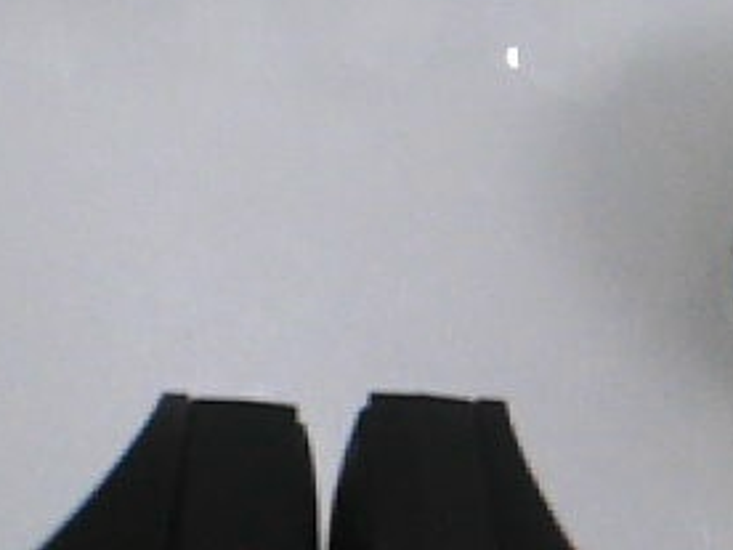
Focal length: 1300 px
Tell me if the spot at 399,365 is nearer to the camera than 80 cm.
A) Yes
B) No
A
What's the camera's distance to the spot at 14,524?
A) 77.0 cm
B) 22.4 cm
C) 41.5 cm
C
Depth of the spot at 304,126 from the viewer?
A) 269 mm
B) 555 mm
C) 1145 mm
B
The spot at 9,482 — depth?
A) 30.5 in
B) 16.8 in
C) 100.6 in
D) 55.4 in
B
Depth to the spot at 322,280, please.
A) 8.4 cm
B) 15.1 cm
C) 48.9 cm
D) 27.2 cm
C
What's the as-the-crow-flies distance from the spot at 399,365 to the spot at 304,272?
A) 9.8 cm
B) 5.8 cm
B
